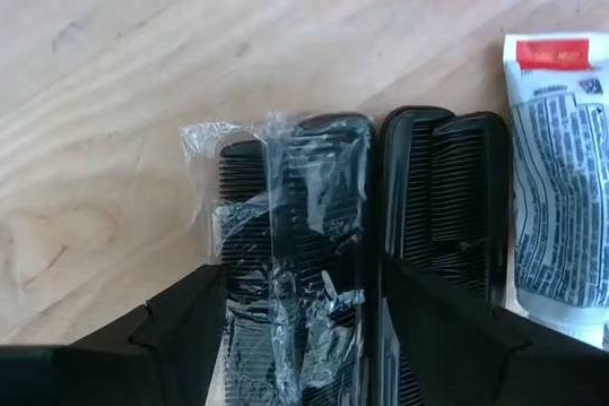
sideways offset the white mini tube located at column 564, row 193 vs gripper
No need to be exact.
69 millimetres right
Vertical offset of the white mini tube located at column 564, row 193 w.r.t. gripper axis, end-effector frame. No need to be exact.
25 millimetres up
